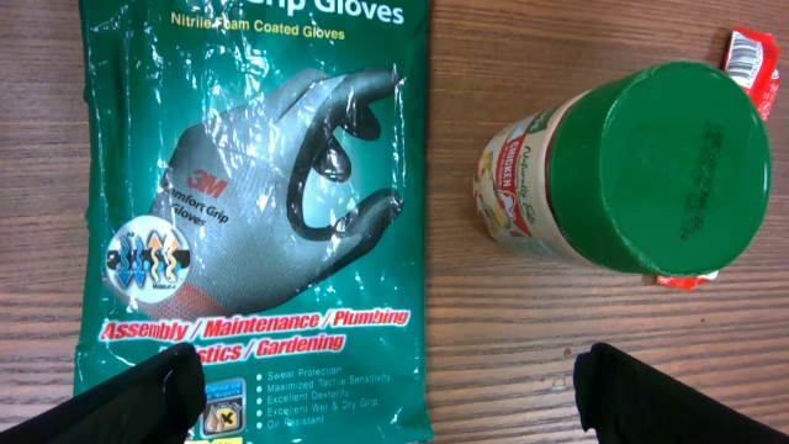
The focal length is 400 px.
Rotate the picture so its right edge becomes the top. Is the packet at (255,96) now below or above the green-lidded jar?
Below.
Wiping the photo from its right edge toward its left edge, which gets reached sooner, the green-lidded jar or the packet at (255,96)?
The green-lidded jar.
If a waterline drawn on the image rose steadily from its bottom edge, which of the packet at (255,96) or the green-lidded jar would it reach first?
The green-lidded jar.
